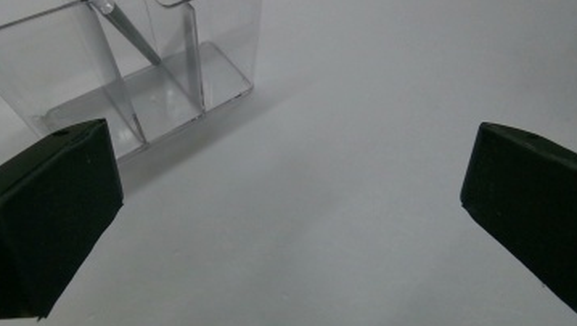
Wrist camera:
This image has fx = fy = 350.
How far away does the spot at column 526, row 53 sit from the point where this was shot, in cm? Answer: about 29.9 cm
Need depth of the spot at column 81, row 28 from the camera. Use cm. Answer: about 12.4 cm
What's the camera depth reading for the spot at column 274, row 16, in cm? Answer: about 28.2 cm
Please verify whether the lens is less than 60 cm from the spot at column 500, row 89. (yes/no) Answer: yes
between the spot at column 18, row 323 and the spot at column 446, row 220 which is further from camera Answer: the spot at column 446, row 220
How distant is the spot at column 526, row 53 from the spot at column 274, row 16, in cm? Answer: about 21.3 cm
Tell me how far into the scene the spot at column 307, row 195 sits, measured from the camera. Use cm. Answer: about 20.7 cm
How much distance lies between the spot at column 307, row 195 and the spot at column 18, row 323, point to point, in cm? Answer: about 15.6 cm
